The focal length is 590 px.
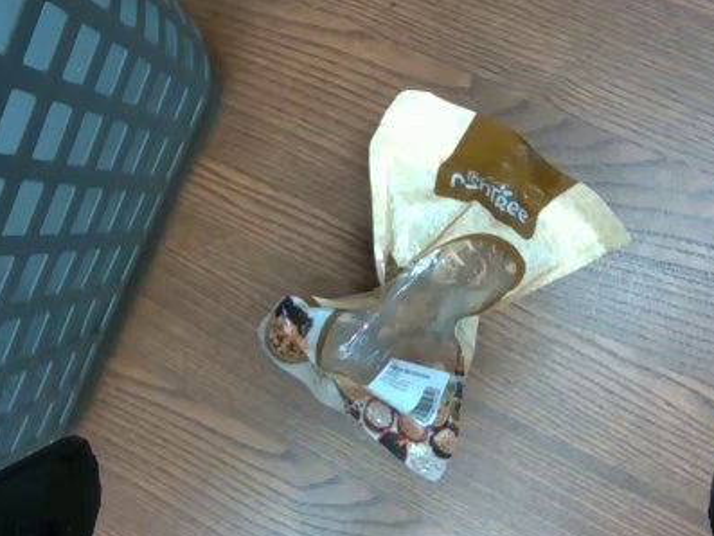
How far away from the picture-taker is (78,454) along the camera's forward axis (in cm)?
9.4

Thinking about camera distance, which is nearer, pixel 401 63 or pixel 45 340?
pixel 45 340

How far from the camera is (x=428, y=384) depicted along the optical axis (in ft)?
1.099

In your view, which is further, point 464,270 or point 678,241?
point 678,241

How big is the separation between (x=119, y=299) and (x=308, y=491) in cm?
18.9

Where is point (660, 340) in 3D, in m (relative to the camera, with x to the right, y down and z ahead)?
(0.193, 0.046, 0.356)

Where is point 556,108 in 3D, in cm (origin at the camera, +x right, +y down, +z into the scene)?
(12.9, -10.3, 36.7)

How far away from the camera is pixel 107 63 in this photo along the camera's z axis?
28.6 cm

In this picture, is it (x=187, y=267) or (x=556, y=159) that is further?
(x=187, y=267)

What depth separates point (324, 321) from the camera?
0.334 meters

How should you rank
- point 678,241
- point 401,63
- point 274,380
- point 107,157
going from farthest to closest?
point 274,380 → point 401,63 → point 678,241 → point 107,157

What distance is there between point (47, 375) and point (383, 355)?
217mm

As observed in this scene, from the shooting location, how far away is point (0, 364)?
1.084 ft

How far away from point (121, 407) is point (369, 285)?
21.0cm

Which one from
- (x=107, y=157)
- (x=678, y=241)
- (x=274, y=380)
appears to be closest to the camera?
(x=107, y=157)

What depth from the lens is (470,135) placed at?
1.050ft

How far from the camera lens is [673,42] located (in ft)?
1.148

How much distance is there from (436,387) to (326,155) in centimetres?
17.4

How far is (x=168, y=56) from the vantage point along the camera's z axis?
0.328 m

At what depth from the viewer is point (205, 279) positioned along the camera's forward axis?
0.426 meters

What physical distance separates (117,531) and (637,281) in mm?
415

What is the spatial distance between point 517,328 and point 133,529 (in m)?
0.321

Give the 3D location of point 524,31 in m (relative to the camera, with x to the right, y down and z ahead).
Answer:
(0.109, -0.154, 0.371)
